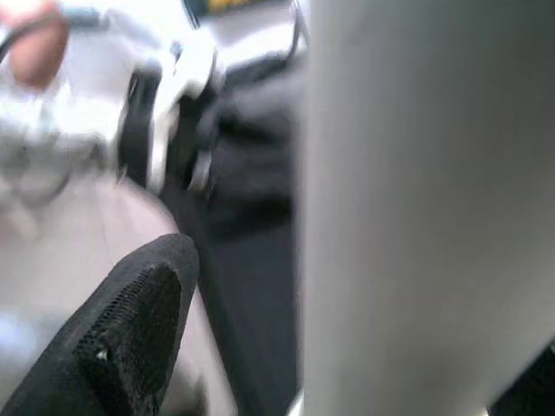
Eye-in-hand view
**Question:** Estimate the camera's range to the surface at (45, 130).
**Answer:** The depth is 9.5 inches.

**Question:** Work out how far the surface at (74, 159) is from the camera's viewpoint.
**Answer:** It's roughly 10.2 inches from the lens.

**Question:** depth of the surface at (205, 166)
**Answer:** About 11.0 inches.

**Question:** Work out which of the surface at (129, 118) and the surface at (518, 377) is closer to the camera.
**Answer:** Pretty sure it's the surface at (518, 377).

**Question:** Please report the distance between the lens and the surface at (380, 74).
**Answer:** Looks like 1.9 inches.

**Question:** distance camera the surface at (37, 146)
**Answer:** Roughly 9.8 inches.

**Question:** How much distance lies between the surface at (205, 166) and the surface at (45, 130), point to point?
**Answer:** Looks like 4.2 inches.

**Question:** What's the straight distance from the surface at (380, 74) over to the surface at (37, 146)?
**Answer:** approx 10.5 inches

